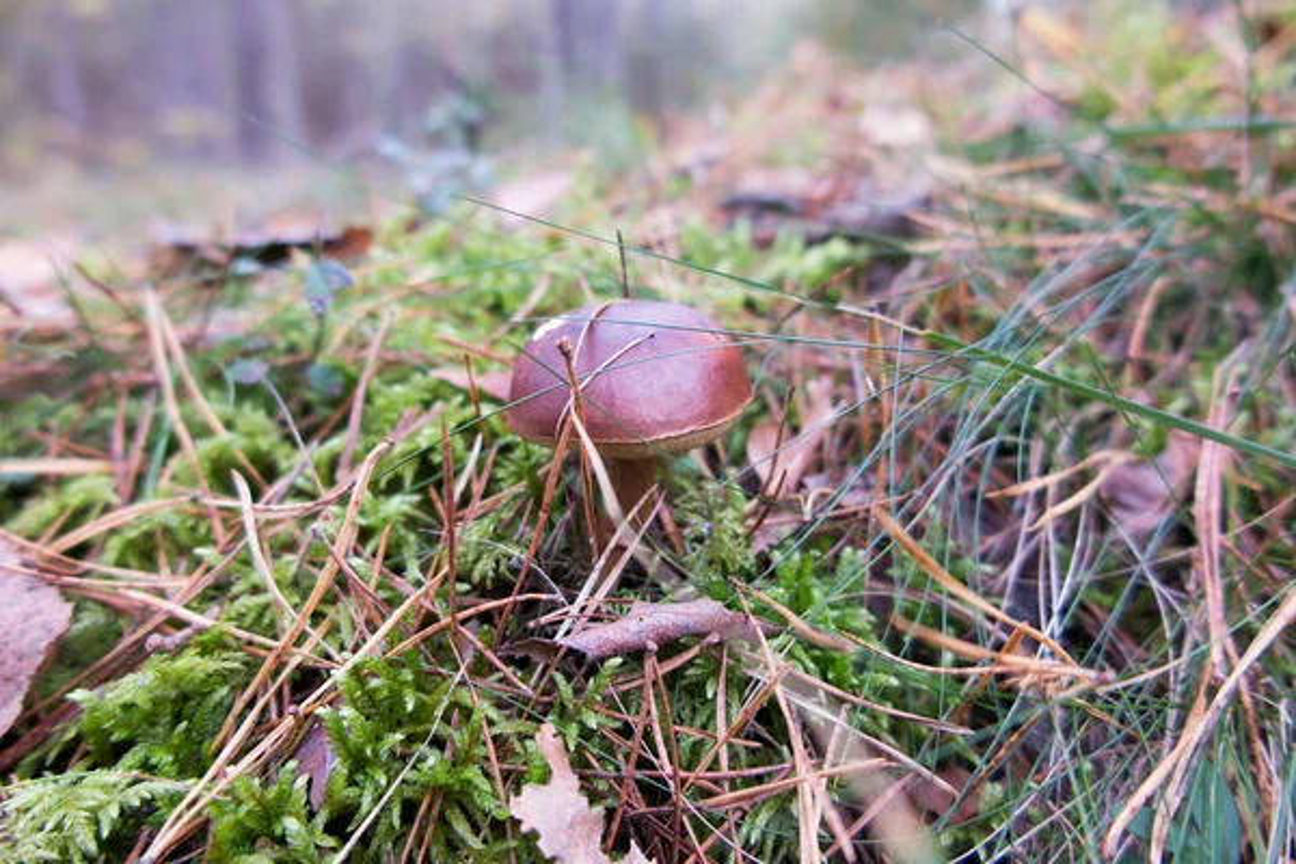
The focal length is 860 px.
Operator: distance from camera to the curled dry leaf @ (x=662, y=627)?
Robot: Around 0.181 m.
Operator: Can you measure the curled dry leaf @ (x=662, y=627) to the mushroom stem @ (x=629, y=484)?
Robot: Roughly 0.042 m.
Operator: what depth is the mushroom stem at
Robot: It's roughly 0.211 m from the lens.
